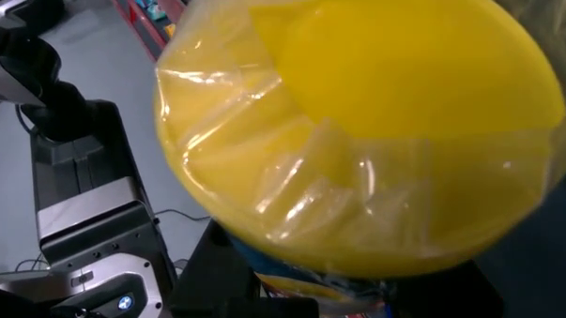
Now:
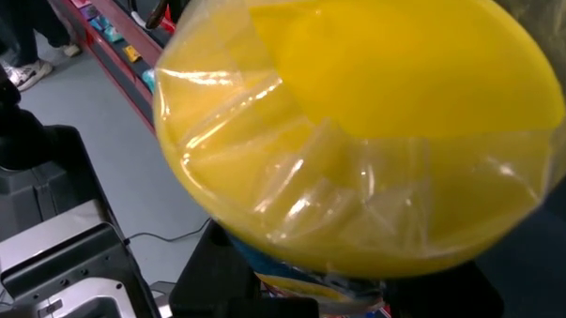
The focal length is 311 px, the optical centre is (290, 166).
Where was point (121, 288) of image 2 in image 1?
[148, 267]
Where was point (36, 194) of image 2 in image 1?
[75, 166]
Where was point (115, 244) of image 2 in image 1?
[145, 222]
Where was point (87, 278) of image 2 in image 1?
[118, 253]
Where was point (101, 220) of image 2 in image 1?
[134, 198]
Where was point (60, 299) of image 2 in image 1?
[91, 271]
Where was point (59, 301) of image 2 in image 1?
[90, 273]
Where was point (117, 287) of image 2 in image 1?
[145, 265]
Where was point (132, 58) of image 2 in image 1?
[172, 37]
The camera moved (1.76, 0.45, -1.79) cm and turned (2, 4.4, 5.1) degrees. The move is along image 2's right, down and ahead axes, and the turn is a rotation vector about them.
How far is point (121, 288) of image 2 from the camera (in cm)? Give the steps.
Match in image 1: (148, 267)
Lens distortion: small
With the camera's turn undone = (148, 267) rotated by (-2, -4.4, -5.1) degrees = (127, 297)
Shift in y = 297 - 288 = 9 px, too small to triangulate
Depth by eye ≈ 39.4 cm
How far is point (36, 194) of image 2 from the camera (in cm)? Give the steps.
Match in image 1: (75, 166)
Lens distortion: small
With the camera's turn undone = (75, 166) rotated by (-2, -4.4, -5.1) degrees = (39, 199)
Shift in y = 199 - 194 = 5 px, too small to triangulate
Depth by eye ≈ 44.9 cm
